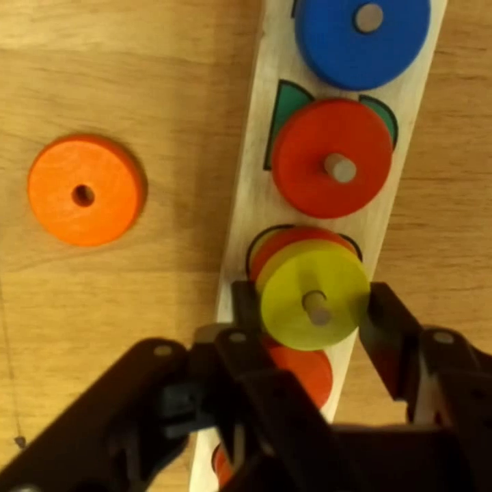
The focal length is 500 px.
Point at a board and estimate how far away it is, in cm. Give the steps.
Pixel: (287, 84)
Edges: (241, 146), (401, 172)
Size in pixels = sqrt((401 - 241)^2 + (172 - 146)^2) = 162 px
Physical size ≈ 5.2 cm
Depth = focal length * physical size / size in pixels = 500 * 5.2 / 162 = 16.0 cm
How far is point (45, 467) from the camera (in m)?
0.08
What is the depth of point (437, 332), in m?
0.13
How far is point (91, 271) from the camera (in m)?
0.19
